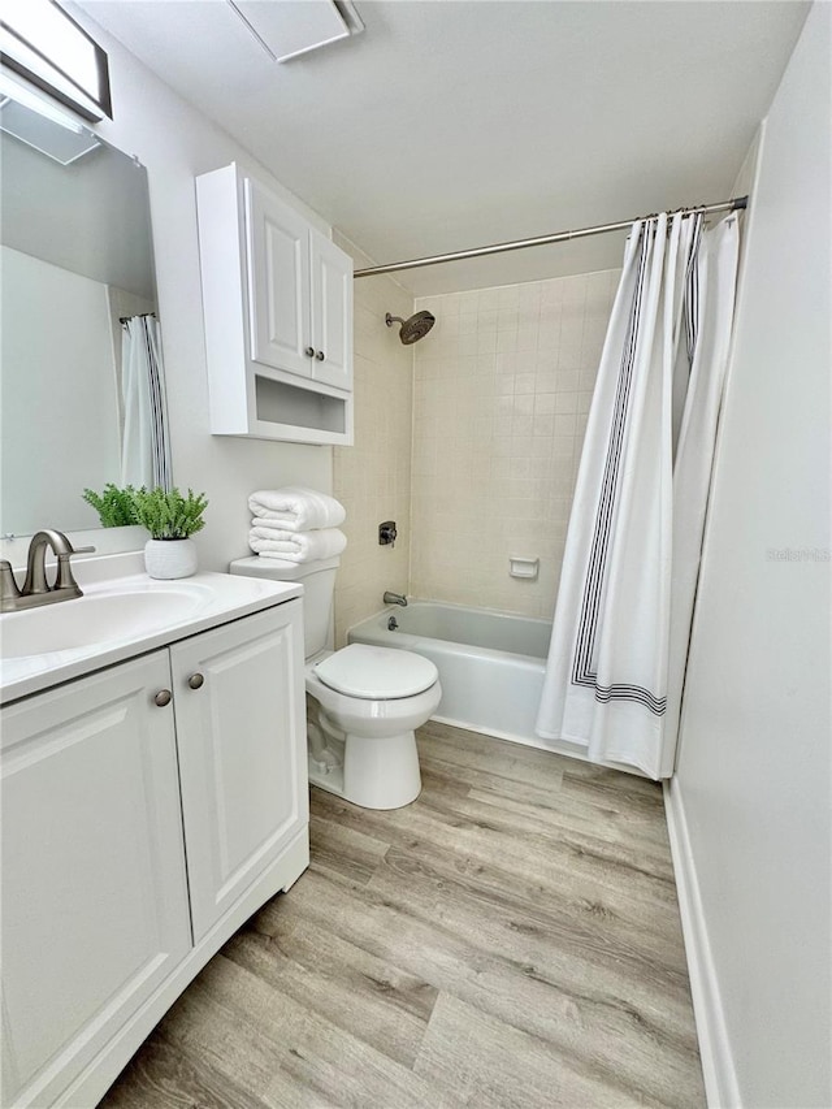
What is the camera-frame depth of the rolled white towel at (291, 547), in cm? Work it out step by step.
Opposite edges: (248, 544), (346, 545)
True size across the view ≈ 34.2 cm
Size in pixels = sqrt((346 - 248)^2 + (545 - 544)^2) = 98 px
Focal length ≈ 440 px
Depth = focal length * true size / size in pixels = 440 * 34.2 / 98 = 153.6 cm
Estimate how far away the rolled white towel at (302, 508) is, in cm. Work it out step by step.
Opposite edges: (248, 510), (345, 510)
True size across the view ≈ 33.9 cm
Size in pixels = 345 - 248 = 97 px
Depth = focal length * true size / size in pixels = 440 * 33.9 / 97 = 153.8 cm
